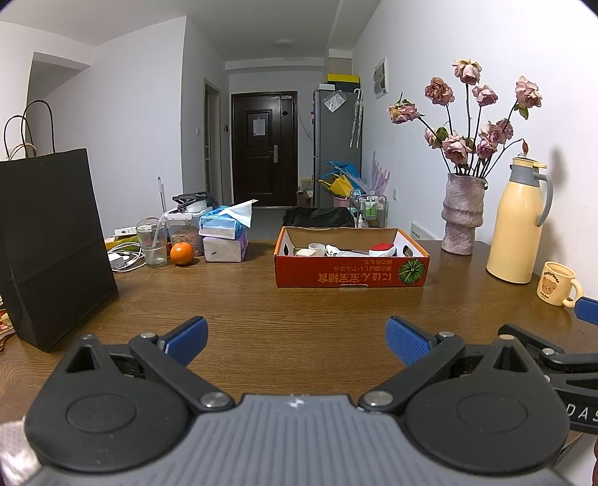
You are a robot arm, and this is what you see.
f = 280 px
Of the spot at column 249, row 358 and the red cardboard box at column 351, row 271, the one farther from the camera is the red cardboard box at column 351, row 271.
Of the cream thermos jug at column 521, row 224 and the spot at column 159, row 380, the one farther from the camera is the cream thermos jug at column 521, row 224.
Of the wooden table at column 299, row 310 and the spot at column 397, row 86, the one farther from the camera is the spot at column 397, row 86.
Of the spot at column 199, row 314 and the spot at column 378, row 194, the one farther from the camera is the spot at column 378, row 194.
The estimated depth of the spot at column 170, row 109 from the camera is 247 cm.
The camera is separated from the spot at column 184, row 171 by 277 cm.
